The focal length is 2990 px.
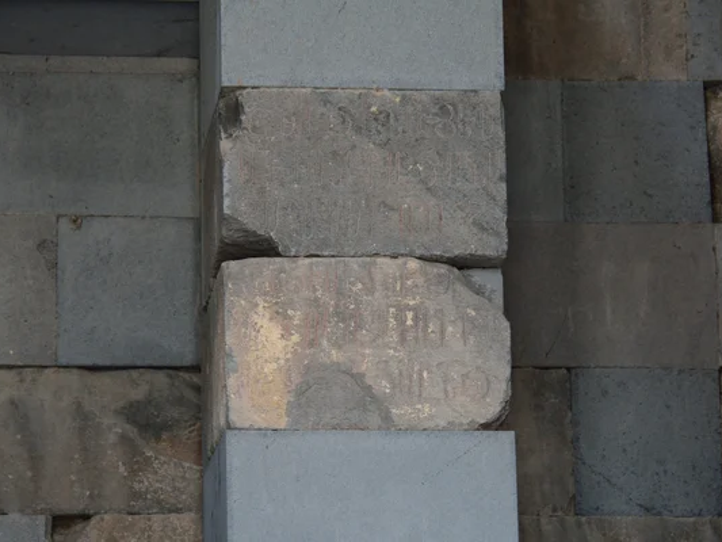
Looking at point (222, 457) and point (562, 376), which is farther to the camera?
point (562, 376)

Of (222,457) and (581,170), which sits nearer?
(222,457)

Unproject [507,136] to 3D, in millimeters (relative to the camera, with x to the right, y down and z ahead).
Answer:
(545, -502, 11147)

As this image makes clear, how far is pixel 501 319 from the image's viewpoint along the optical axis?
9.48 m

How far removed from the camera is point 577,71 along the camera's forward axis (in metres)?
11.3

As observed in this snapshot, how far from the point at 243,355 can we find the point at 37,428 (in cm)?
155

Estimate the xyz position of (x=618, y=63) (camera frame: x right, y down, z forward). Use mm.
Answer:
(975, -788, 11339)

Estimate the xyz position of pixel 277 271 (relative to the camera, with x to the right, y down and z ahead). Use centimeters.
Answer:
(-26, 0, 936)

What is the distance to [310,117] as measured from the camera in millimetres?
9561

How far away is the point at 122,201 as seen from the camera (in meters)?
10.9

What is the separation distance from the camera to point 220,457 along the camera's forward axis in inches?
369

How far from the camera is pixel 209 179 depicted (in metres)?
10.2

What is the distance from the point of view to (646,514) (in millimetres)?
10762

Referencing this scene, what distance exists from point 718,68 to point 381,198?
7.64 ft

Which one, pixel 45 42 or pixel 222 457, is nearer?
pixel 222 457

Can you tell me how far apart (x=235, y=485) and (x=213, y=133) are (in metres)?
1.41

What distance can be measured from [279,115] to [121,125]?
64.6 inches

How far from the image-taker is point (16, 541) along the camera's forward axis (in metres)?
10.4

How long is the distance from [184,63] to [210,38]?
98 cm

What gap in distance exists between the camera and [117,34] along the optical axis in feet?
36.7

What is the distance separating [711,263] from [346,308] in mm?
2207
